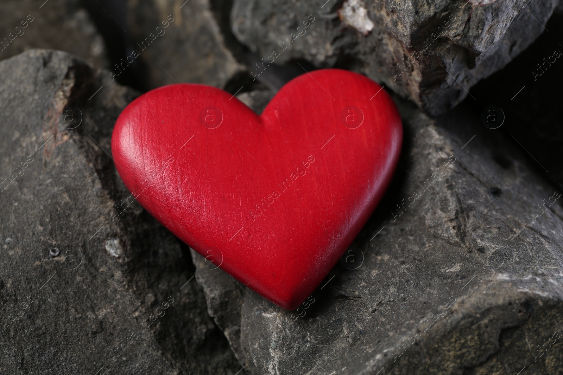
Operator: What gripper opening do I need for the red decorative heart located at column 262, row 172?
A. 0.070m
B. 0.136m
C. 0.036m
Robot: A.
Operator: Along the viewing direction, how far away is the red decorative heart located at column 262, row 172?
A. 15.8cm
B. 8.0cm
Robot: A.
